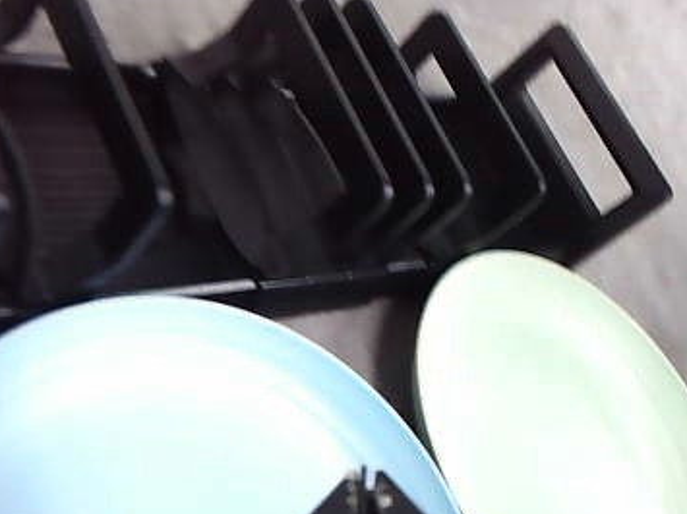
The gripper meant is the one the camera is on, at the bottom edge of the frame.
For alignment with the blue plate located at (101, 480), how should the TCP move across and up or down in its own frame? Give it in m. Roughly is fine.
left: 0.09 m, down: 0.07 m
